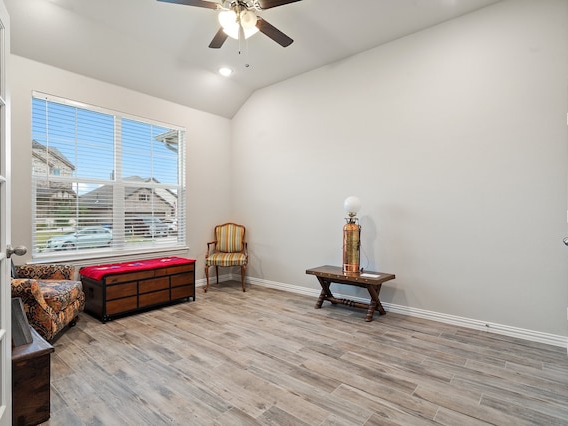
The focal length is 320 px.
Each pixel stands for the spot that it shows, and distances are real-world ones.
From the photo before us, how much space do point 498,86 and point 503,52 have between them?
1.02 feet

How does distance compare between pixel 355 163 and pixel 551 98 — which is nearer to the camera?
pixel 551 98

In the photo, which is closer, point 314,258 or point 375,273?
point 375,273

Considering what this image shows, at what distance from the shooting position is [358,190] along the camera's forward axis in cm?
391

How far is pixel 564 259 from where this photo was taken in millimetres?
2682

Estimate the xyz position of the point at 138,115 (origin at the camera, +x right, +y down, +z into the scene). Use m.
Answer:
(-1.96, -1.32, 4.28)

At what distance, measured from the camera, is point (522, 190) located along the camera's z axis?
2.85m

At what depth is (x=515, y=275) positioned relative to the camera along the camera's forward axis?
2892 mm

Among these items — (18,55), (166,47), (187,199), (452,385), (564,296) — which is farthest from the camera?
(187,199)

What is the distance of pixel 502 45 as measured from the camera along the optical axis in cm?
294

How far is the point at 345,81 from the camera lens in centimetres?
404

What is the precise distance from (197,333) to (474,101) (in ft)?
11.6

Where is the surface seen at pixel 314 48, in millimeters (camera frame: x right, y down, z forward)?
(373, -2012, 3854)

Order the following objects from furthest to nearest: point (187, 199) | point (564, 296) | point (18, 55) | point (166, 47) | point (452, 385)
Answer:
point (187, 199) > point (166, 47) > point (18, 55) > point (564, 296) > point (452, 385)

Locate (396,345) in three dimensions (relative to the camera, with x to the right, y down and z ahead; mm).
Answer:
(980, 1155, 2739)

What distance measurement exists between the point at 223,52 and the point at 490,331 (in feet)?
14.2

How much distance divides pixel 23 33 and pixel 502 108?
183 inches

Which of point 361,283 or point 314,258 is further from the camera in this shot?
point 314,258

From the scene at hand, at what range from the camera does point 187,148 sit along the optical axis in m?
4.81

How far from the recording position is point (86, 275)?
355 cm

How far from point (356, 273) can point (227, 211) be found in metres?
2.68

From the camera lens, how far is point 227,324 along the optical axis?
10.8ft

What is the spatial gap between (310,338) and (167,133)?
3.50 m
